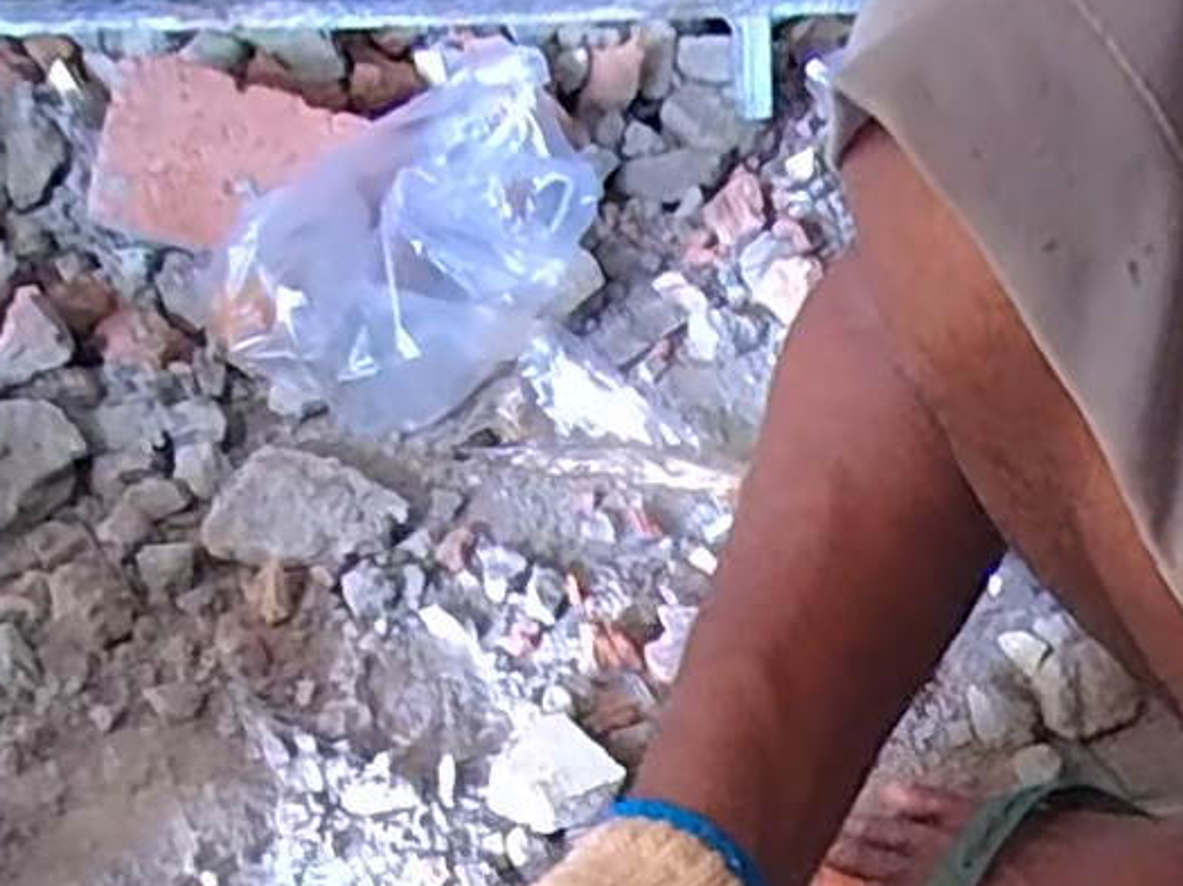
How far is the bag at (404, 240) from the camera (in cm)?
79.4
